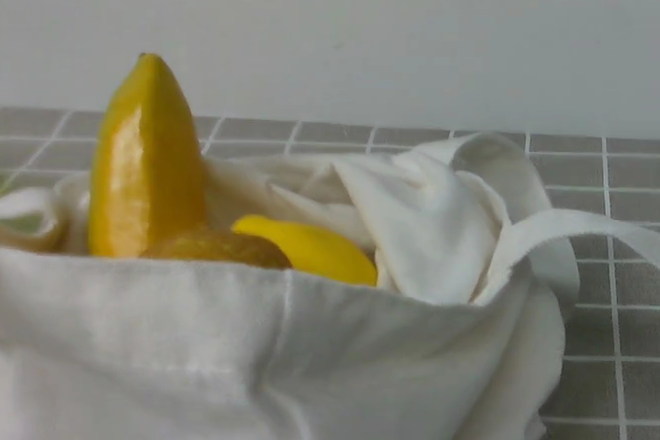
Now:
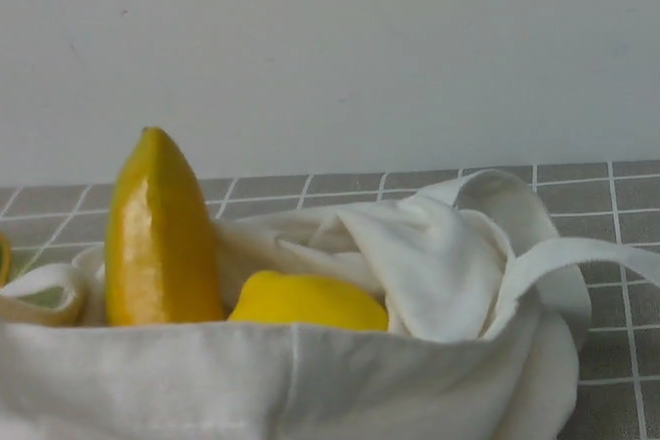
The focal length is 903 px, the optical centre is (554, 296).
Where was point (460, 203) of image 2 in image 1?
[456, 163]
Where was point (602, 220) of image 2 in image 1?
[593, 195]
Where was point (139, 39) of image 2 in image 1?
out of view
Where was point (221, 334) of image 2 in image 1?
[212, 275]
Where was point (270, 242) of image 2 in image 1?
[260, 186]
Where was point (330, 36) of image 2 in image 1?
out of view
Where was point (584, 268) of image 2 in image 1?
[575, 243]
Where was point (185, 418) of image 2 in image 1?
[167, 360]
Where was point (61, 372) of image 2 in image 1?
[40, 302]
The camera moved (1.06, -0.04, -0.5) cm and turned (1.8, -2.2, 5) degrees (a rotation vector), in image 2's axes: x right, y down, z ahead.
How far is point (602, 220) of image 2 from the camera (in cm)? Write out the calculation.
In image 1: (593, 195)
Lens distortion: small
Without the rotation = (593, 195) rotated by (-1.8, 2.2, -5) degrees = (620, 219)
Parallax in x = 620 - 602 = 18 px
Pixels from centre = 620 - 554 = 66 px
Depth = (focal length * move right - pixels from centre * move ahead) / parallax = (903 * 1.06 - 66 * (-0.5)) / 18 = (957.18 - (-33)) / 18 = 990.18 / 18 = 55.0 cm
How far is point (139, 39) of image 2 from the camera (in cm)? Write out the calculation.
In image 1: out of view, so can't triangulate
Estimated depth: about 55.0 cm
